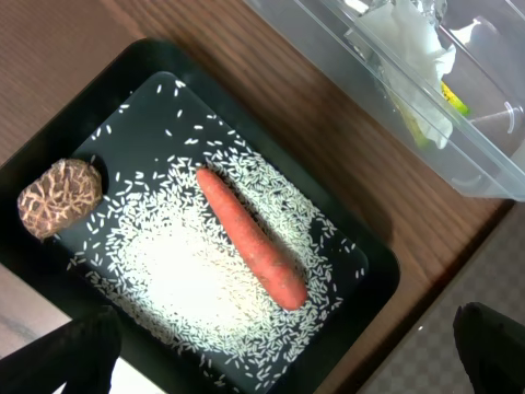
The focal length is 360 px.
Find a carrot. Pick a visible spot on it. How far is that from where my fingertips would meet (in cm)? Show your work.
Where the fingertips would meet: at (284, 323), depth ≈ 9.5 cm
Carrot: at (270, 264), depth ≈ 27.6 cm
Forward = object depth - fingertip depth = 27.6 - 9.5 = 18.1 cm
Right of the fingertips ≈ -1.3 cm
Down from the fingertips ≈ 1.8 cm
Straight-line distance = √(forward² + right² + down²) = √(18.1² + (-1.3)² + 1.8²) = 18.2 cm
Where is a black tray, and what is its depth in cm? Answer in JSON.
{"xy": [35, 261], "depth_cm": 26.4}
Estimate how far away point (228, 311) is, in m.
0.30
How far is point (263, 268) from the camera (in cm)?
27.7
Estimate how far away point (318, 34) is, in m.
0.26
